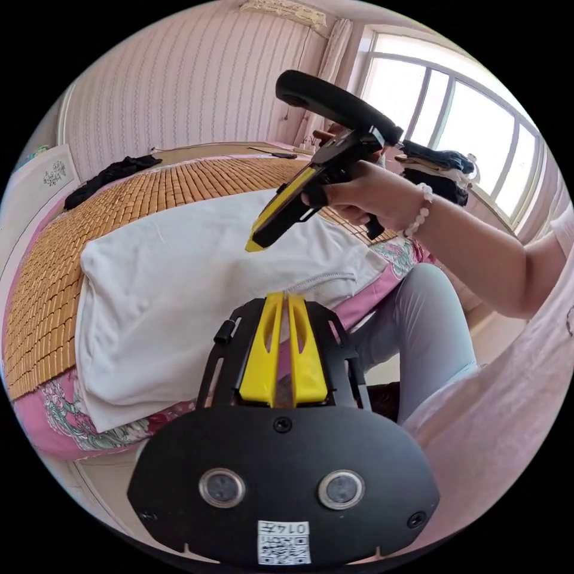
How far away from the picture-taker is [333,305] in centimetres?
22.5

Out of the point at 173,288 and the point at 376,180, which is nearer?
the point at 376,180

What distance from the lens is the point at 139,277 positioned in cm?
17.0

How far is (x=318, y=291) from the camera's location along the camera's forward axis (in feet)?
0.73

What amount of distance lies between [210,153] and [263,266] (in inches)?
45.59

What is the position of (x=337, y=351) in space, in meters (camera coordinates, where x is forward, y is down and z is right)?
(0.078, 0.029, 0.023)

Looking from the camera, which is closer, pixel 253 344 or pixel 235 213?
pixel 253 344

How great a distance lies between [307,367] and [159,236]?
0.974ft

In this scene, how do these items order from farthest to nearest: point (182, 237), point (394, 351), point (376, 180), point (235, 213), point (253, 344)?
point (394, 351) → point (235, 213) → point (182, 237) → point (376, 180) → point (253, 344)

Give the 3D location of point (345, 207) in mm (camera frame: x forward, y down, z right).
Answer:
(159, -91, 59)

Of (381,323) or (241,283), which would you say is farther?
(381,323)

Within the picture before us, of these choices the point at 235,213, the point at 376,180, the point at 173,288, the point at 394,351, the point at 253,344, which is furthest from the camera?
the point at 394,351

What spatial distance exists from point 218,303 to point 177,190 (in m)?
0.46

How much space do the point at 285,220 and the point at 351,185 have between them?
6.9 centimetres

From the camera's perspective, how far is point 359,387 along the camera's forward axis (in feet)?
0.20

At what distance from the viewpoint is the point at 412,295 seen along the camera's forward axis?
1.227ft

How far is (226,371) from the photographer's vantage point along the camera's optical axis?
66 mm

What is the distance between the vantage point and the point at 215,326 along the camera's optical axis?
165 mm

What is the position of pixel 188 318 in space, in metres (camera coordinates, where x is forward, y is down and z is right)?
(0.162, 0.028, -0.110)

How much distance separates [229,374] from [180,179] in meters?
0.70

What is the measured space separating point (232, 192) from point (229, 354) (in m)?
0.48

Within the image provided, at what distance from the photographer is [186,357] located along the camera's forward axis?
0.14 metres

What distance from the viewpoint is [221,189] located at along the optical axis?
41.4 cm
